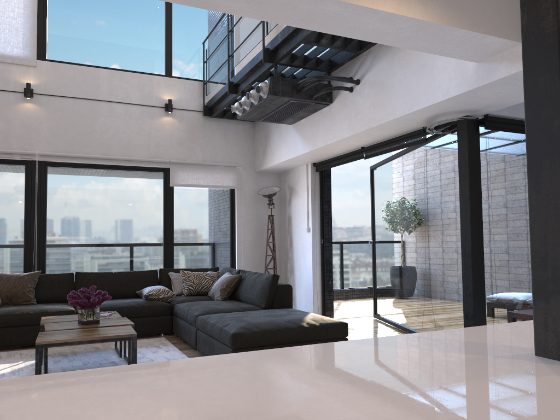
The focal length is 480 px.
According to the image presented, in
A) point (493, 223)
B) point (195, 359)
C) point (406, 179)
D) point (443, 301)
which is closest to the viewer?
point (195, 359)

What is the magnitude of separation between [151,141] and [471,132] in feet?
13.6

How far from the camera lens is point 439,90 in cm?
370

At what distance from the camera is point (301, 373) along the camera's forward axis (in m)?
1.01

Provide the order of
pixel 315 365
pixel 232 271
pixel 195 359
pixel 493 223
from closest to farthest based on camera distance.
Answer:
pixel 315 365, pixel 195 359, pixel 493 223, pixel 232 271

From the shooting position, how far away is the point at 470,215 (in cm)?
406

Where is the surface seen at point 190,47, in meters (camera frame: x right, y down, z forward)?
(-1.27, -2.42, 6.91)

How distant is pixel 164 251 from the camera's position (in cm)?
659

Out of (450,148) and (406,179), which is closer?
(450,148)

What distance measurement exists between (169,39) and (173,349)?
4.35m

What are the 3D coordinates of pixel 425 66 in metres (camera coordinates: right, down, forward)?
(1.15, -1.19, 3.85)

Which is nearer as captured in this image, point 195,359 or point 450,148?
point 195,359

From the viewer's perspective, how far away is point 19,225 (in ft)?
19.3

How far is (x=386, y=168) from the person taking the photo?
239 inches

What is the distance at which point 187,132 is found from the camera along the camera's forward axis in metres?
6.75

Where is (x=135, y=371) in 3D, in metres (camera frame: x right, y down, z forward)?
(-0.31, 0.33, 1.05)

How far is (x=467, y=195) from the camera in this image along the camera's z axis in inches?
161

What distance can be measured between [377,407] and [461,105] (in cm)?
347

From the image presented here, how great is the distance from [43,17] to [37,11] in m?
0.09

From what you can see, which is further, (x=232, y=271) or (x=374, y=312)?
(x=374, y=312)

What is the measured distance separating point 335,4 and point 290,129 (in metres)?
3.55

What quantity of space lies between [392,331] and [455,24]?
3714mm

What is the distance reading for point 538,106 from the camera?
114 centimetres
